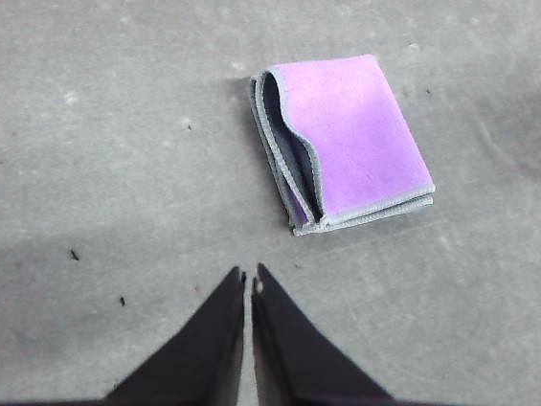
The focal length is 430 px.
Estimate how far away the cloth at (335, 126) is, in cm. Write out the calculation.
True size ≈ 12.5 cm
Edge pixels: (314, 61), (367, 221)
Size in pixels = sqrt((367 - 314)^2 + (221 - 61)^2) = 169 px
Depth = focal length * true size / size in pixels = 430 * 12.5 / 169 = 31.8 cm
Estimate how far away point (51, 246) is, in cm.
25.5
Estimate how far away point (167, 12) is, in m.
0.345
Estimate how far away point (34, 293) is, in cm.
24.4
